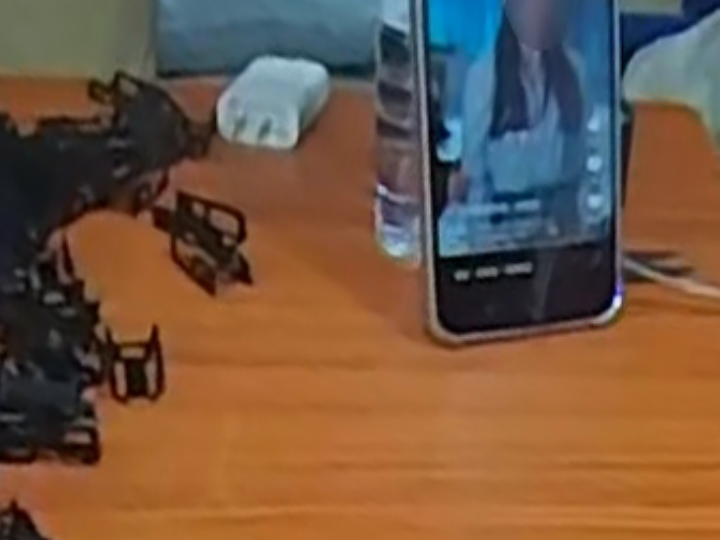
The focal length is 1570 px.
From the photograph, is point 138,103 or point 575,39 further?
point 138,103

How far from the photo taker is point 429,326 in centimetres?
60.1

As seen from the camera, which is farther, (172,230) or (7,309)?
(172,230)

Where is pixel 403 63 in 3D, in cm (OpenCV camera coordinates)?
(1.7, -8.0, 61.7)

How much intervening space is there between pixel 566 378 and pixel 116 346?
0.168m

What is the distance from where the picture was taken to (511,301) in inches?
23.57

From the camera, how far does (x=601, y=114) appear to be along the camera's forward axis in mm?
600

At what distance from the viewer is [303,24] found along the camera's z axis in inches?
79.85

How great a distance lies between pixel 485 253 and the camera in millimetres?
595

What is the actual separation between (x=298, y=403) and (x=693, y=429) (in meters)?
0.141

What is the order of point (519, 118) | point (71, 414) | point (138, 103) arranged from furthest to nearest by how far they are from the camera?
point (138, 103) → point (519, 118) → point (71, 414)

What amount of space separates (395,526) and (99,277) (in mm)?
186

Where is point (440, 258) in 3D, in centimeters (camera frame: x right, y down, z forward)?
(3.0, -0.4, 59.1)

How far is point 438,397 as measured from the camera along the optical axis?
0.566 metres

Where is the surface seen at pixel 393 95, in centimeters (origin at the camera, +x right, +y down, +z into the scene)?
(1.4, -7.1, 64.3)

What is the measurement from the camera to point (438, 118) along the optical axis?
585mm

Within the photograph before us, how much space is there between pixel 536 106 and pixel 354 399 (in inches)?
5.18

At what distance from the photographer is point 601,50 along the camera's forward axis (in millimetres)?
608

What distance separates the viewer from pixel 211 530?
497mm

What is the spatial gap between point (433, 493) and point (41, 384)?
0.455ft

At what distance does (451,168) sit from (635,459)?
129 mm

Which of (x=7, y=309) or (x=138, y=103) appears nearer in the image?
(x=7, y=309)

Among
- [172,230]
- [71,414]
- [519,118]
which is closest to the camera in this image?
[71,414]
